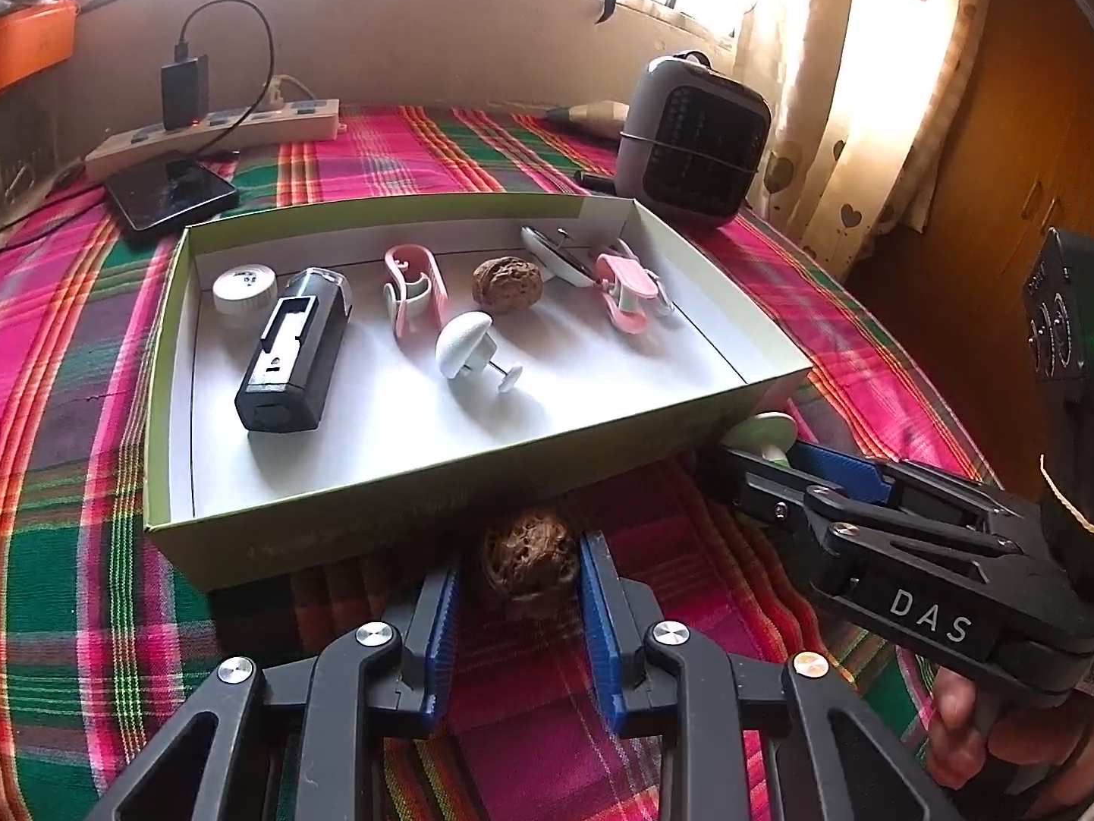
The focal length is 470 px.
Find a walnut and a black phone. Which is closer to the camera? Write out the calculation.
Walnut: pixel (504, 281), depth ≈ 18.4 cm
Black phone: pixel (159, 196), depth ≈ 21.2 cm
Compare the depths: 18.4 < 21.2
Closer to the camera: walnut
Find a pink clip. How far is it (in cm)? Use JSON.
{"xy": [416, 285], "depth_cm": 18.3}
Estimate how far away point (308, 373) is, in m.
0.132
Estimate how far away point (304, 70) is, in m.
0.374
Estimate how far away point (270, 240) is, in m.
0.174
